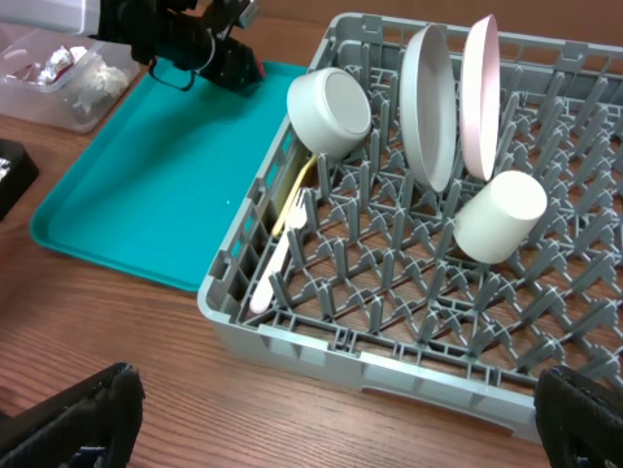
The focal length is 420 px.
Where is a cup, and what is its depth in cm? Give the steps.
Pixel: (495, 220)
Edge pixels: (465, 252), (536, 181)
Apparent size = sqrt((536 - 465)^2 + (252 - 181)^2) = 100 px
Physical size: about 10.2 cm
Depth = focal length * physical size / apparent size = 420 * 10.2 / 100 = 42.8 cm
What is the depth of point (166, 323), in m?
0.492
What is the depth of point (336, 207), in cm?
53.8
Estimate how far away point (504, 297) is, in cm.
47.7
